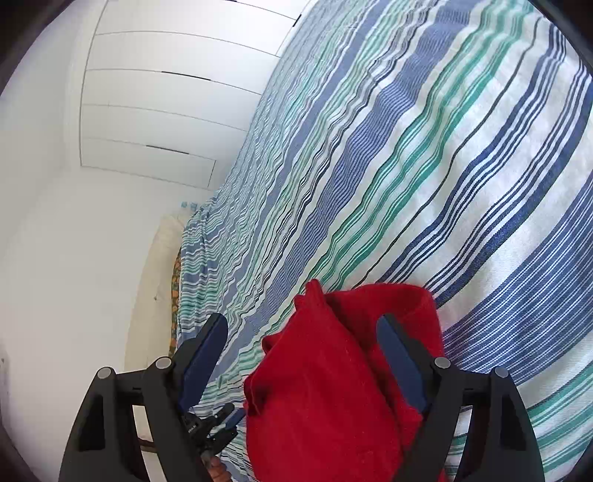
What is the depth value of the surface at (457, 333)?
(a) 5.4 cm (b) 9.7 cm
b
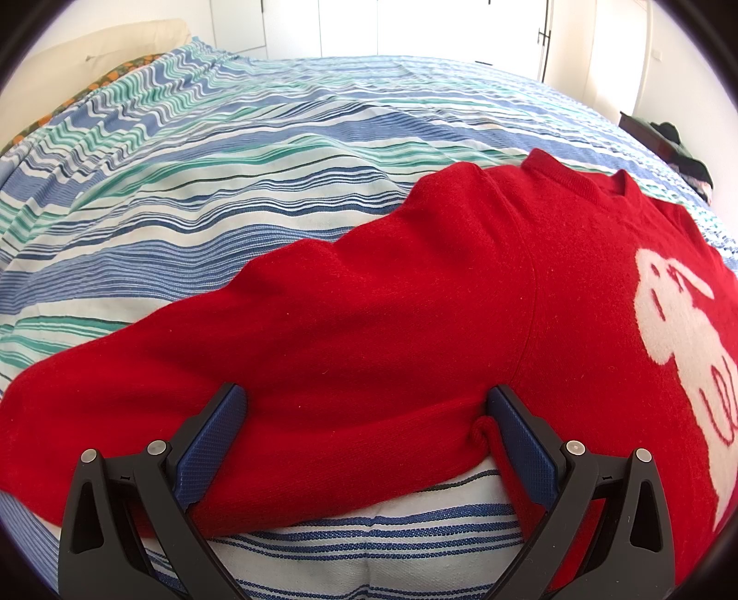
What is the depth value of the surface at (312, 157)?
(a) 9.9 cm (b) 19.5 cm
b
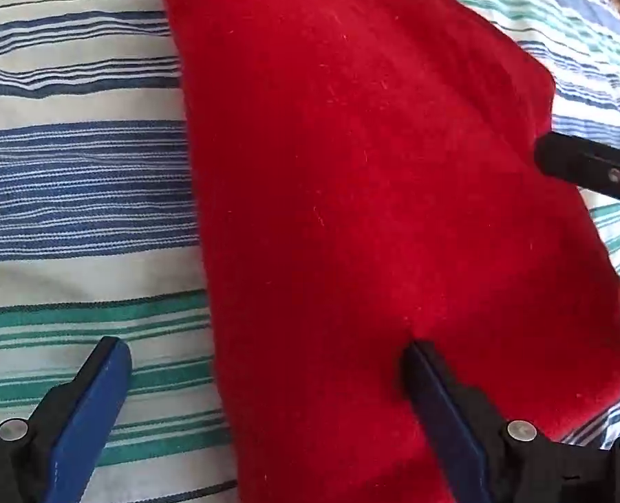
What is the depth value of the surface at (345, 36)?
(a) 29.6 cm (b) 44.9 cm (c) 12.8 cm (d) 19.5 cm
c
